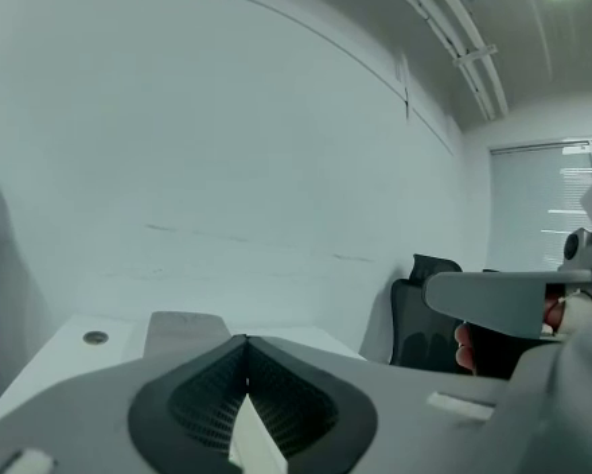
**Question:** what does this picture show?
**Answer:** a close-up view from a gripper over a white table in a pale-walled room, with an office chair and someone's hand off to the right.

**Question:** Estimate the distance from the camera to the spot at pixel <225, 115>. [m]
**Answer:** That's 0.605 m.

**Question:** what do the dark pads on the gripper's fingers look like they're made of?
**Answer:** they look like black rubber or a soft plastic.

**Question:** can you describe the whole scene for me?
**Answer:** a gripper with dark, ridged fingertips fills the bottom of the view, with a white table just beyond it against a plain, scuffed wall. on the right there's a black office chair, part of a hand, some grey equipment and a window with blinds. pipes run along the ceiling at the top right.

